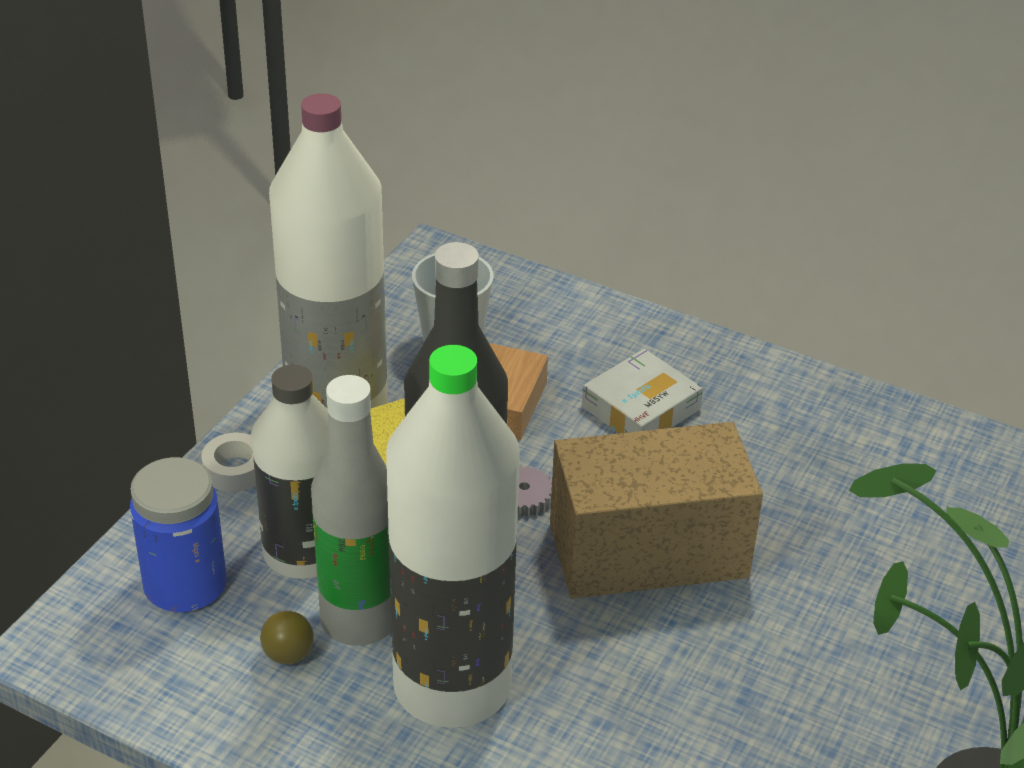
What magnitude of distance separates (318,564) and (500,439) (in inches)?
9.16

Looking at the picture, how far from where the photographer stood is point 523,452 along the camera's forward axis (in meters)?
1.52

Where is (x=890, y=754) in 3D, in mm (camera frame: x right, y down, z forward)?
(273, 267, 1286)

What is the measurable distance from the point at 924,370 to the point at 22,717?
1406 mm

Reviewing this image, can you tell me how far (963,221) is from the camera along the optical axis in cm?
298.8

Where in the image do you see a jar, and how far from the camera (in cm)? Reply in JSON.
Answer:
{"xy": [178, 534], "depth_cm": 131.2}

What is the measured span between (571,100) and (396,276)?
1616 mm

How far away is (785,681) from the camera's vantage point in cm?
133.5

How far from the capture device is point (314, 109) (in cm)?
134.4

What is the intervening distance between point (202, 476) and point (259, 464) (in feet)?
0.14

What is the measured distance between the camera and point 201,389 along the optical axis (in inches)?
103.09

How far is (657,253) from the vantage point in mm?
2899

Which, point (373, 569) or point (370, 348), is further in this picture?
point (370, 348)

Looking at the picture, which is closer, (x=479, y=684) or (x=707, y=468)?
(x=479, y=684)

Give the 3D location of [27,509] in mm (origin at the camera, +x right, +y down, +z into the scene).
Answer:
(-520, 135, 1916)

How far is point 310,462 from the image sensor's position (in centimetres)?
132.5

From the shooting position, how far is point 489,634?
124.2cm

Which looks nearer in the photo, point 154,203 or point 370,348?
point 370,348
